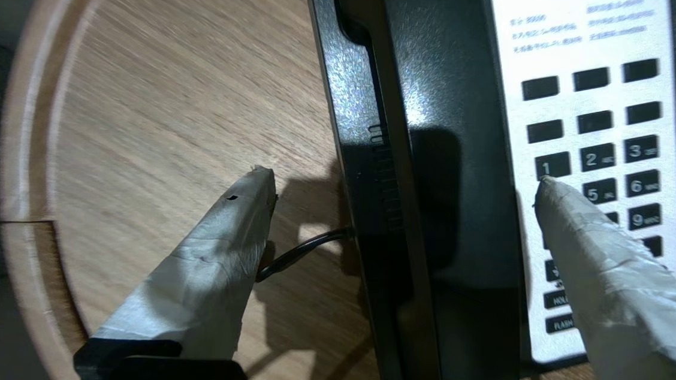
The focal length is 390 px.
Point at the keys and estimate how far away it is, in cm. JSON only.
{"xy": [608, 156], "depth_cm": 15.8}
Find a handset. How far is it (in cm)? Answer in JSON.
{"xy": [440, 162], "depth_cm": 13.4}
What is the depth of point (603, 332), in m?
0.10
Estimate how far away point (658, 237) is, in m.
0.16
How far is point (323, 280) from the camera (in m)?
0.20
